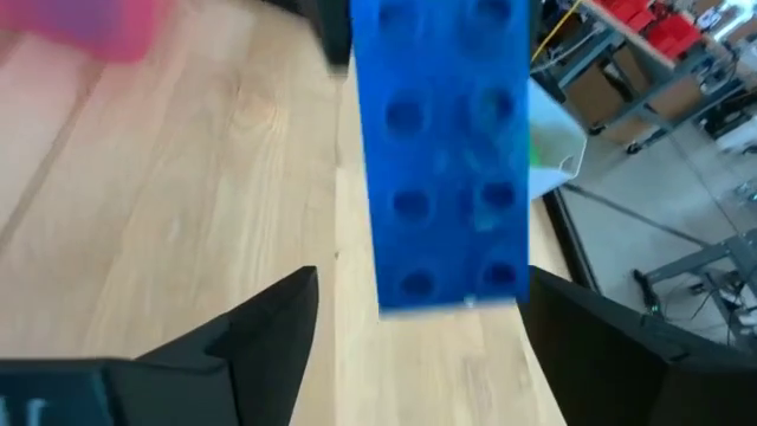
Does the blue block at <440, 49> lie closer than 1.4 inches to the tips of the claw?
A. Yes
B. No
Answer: B. No
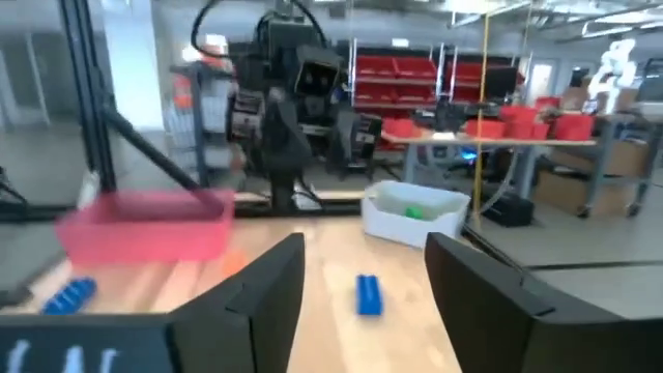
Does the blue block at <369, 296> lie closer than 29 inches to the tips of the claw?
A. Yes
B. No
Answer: A. Yes
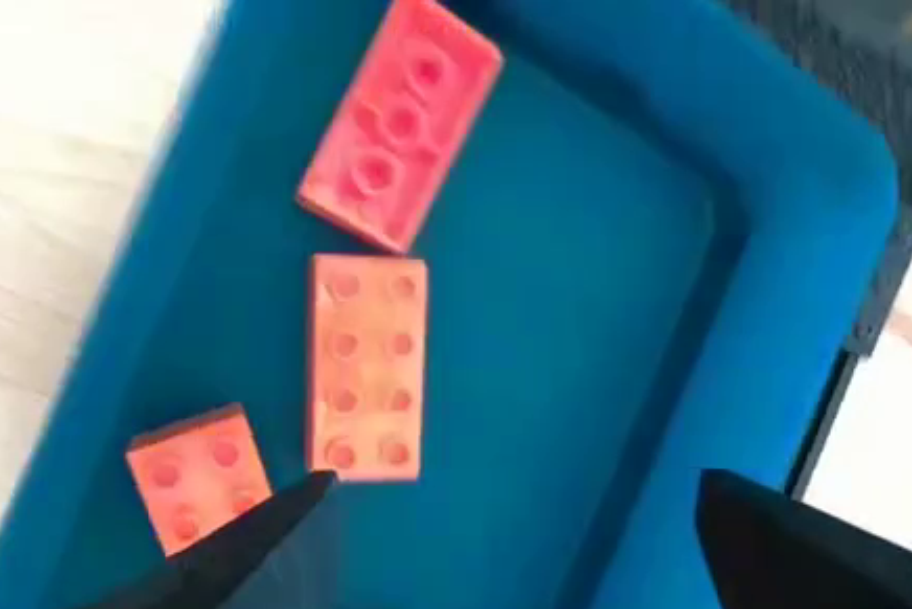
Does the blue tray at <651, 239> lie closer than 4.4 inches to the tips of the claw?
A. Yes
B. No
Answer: B. No
